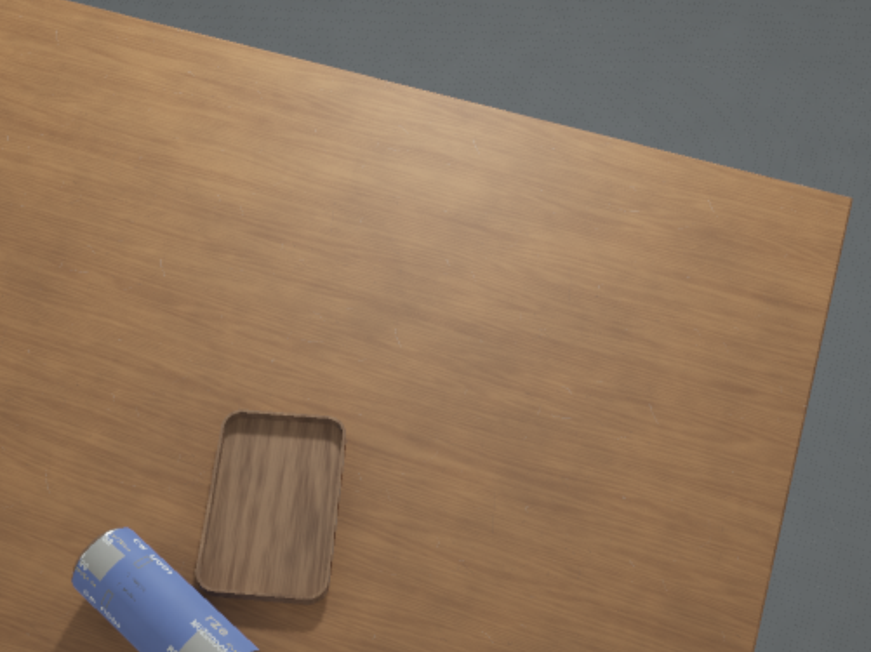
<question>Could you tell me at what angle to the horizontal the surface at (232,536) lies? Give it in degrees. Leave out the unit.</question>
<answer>0</answer>
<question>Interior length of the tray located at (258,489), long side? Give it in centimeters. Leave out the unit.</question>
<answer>13.5</answer>
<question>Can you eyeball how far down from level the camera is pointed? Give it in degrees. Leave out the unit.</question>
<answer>58</answer>
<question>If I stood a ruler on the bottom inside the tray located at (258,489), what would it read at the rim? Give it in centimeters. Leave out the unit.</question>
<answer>0.9</answer>
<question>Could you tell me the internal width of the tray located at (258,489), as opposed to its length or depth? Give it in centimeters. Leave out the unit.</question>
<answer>8.7</answer>
